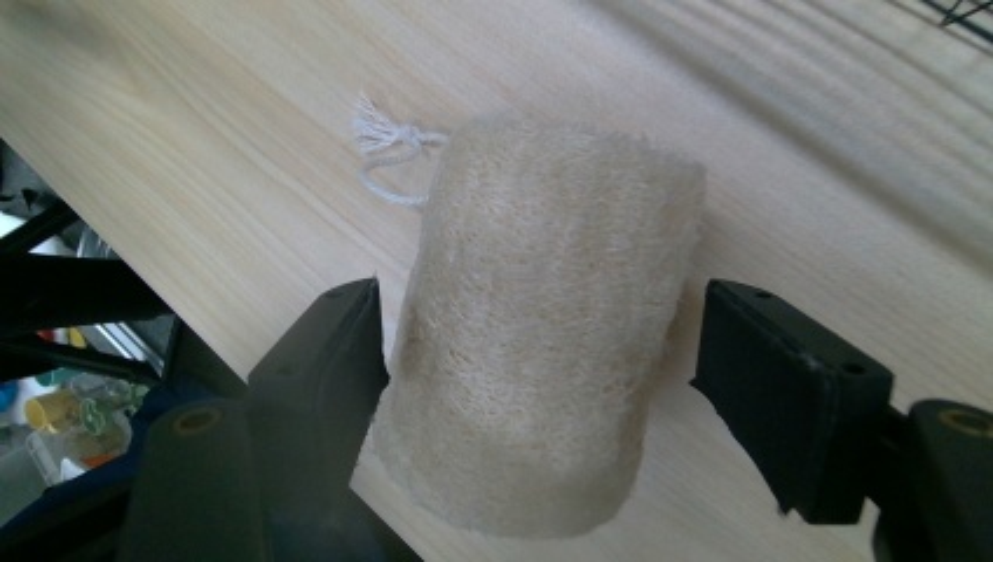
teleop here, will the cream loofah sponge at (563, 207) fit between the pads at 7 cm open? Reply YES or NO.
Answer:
YES.
